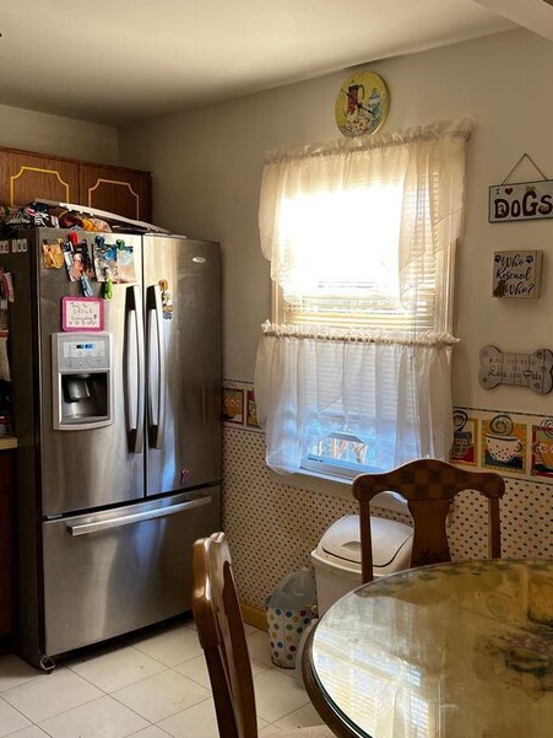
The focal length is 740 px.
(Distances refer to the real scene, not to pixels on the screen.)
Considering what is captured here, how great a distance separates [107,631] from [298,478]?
1074 mm

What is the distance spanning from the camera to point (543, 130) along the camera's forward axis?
247 cm

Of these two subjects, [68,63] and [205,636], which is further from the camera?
[68,63]

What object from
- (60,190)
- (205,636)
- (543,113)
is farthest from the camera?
(60,190)

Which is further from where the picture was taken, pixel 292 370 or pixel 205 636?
pixel 292 370

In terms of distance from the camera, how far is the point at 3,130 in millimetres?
3800

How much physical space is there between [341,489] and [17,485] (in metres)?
1.38

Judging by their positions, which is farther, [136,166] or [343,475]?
[136,166]

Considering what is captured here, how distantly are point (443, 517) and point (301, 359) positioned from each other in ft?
3.70

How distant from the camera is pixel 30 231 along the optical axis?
3.04 meters

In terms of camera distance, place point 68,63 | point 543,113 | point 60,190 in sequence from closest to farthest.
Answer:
point 543,113, point 68,63, point 60,190

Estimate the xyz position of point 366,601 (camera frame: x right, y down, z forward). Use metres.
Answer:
(0.23, 0.59, 1.87)

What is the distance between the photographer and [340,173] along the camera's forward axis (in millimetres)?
3049

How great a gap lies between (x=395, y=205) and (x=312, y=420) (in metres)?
0.98

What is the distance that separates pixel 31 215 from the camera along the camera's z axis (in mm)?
3174

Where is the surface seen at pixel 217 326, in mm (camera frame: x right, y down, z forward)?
(-286, -210, 3668)

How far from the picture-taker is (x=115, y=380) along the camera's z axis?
3.25 m

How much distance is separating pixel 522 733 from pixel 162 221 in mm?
3250

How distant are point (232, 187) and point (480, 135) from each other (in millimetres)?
1330

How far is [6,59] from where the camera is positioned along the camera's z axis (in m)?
3.03

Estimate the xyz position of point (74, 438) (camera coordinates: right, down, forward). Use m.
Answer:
(-0.84, 0.29, 3.14)

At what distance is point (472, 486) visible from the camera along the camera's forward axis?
90.7 inches

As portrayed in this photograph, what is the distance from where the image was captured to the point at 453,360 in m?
2.76
